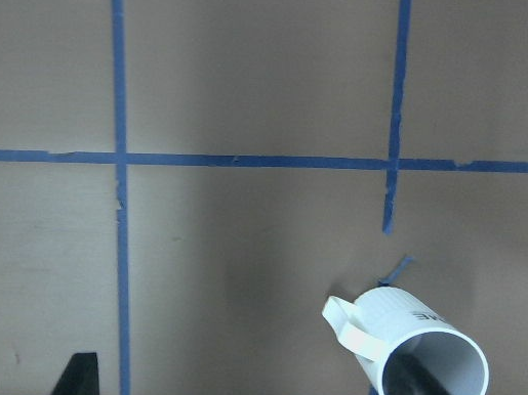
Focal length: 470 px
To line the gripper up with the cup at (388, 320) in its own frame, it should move 0.134 m to the right and 0.066 m down.
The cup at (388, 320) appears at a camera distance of 0.376 m.
